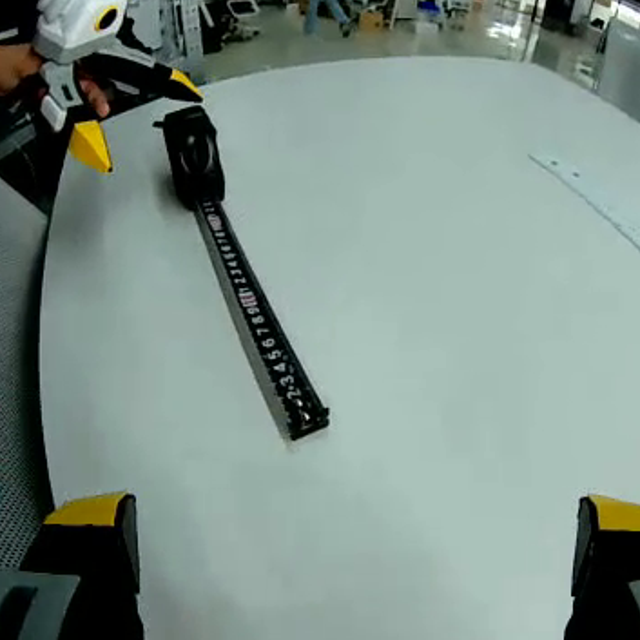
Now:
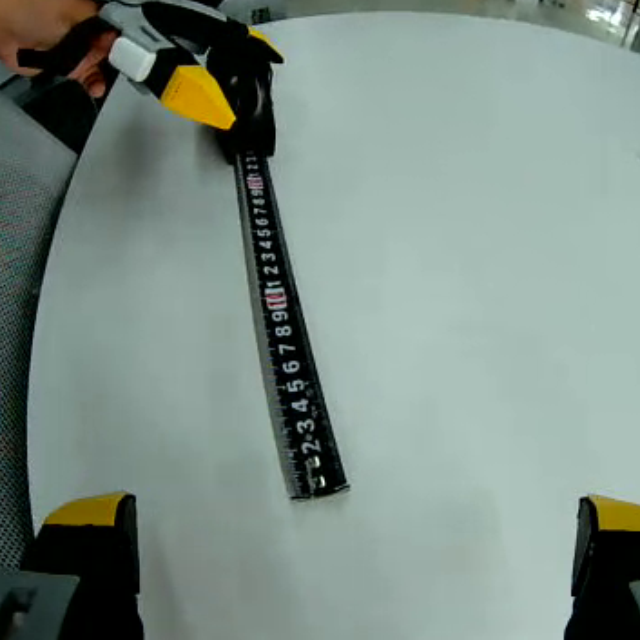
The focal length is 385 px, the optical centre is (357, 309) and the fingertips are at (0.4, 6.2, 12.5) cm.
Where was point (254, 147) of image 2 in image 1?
[208, 194]
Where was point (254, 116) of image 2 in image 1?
[207, 169]
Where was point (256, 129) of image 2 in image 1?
[209, 179]
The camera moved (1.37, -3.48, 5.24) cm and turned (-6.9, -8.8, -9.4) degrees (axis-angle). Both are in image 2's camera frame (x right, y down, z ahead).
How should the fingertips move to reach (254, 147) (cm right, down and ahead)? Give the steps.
Same point in image 1: (208, 194)
Lens distortion: too large to triangulate
Estimated depth ≈ 26.3 cm
Right of the camera ≈ -7.7 cm
Down from the camera ≈ -12.2 cm
Offset = (right, down, depth) - fingertips = (-7.7, -12.2, 26.3) - (0.4, 6.2, 12.5) = (-8.1, -18.4, 13.8) cm
Would the fingertips close on that exact spot? no
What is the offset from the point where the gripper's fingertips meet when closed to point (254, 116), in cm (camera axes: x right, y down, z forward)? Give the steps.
Same point in image 1: (207, 169)
Lens distortion: too large to triangulate
Estimated depth ≈ 25.1 cm
Right of the camera ≈ -7.6 cm
Down from the camera ≈ -14.2 cm
Offset = (right, down, depth) - fingertips = (-7.6, -14.2, 25.1) - (0.4, 6.2, 12.5) = (-8.0, -20.4, 12.6) cm
Would the fingertips close on that exact spot? no
